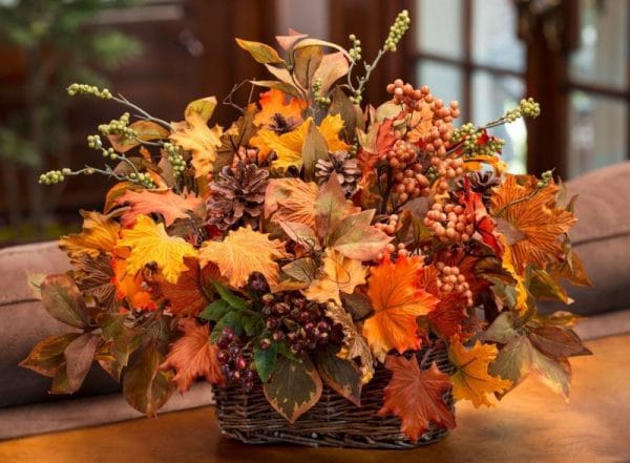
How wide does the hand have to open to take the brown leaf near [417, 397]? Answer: about 0.09 meters
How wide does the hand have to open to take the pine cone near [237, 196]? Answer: about 0.07 meters
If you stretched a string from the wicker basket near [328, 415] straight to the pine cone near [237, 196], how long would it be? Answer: about 0.26 meters
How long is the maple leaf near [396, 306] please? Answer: about 0.10 meters
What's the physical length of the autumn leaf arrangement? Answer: about 0.56 meters
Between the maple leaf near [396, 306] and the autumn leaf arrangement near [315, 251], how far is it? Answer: about 0.10 meters
